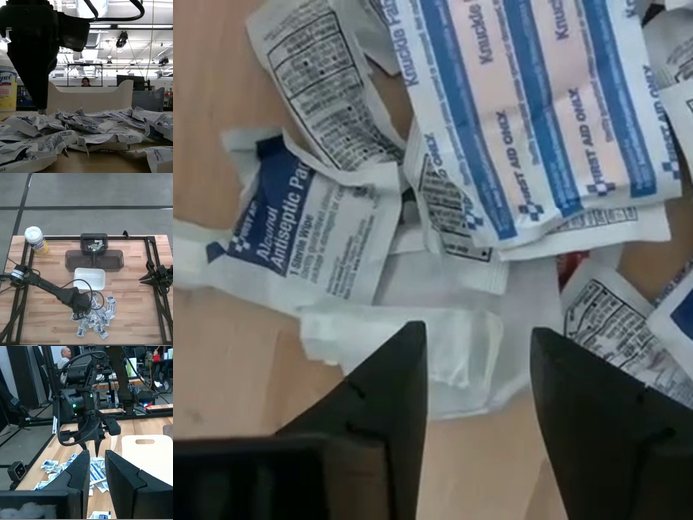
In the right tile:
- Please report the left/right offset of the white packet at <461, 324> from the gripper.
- left by 0.5cm
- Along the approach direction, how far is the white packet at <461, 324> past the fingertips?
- 1.8cm
